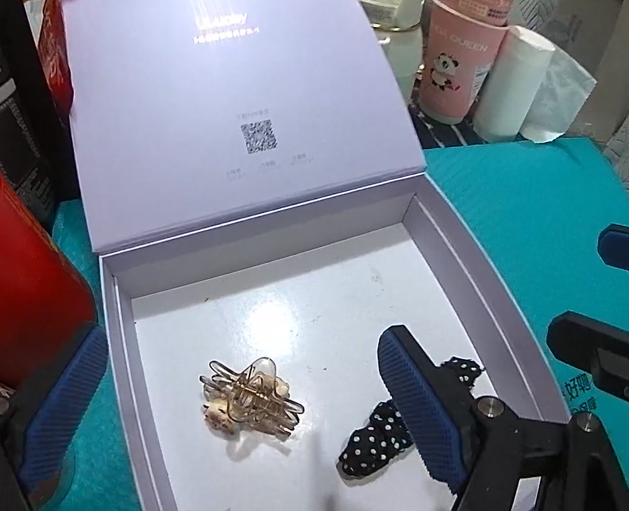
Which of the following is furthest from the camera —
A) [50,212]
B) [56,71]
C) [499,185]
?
[499,185]

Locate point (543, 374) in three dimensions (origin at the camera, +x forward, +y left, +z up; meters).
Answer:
(0.195, -0.140, -0.072)

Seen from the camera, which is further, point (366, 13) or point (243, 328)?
point (366, 13)

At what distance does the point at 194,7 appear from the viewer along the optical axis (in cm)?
21.4

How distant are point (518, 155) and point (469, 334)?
225 mm

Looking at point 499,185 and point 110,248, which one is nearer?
point 110,248

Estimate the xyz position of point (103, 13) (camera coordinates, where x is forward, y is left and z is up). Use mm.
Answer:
(194, 136, 165)

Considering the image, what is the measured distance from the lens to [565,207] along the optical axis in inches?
13.38

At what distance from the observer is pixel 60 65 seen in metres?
0.181

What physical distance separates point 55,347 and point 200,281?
0.349 feet

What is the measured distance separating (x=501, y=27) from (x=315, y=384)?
35.2cm

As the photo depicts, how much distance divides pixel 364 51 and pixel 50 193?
0.262m

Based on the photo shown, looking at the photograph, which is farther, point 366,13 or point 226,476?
point 366,13

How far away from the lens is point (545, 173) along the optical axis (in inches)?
14.18

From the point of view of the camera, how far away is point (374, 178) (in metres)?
0.245

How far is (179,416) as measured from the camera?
0.205m

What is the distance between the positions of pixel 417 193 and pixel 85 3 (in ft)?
0.908

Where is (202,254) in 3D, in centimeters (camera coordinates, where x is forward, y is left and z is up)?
(23.0, 6.8, 0.0)

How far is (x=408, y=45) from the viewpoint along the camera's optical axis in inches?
11.37

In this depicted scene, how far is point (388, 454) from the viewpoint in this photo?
0.628 ft

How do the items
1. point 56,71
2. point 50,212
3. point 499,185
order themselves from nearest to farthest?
point 56,71, point 50,212, point 499,185

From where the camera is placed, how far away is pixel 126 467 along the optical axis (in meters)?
0.184

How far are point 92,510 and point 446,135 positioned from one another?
455 millimetres
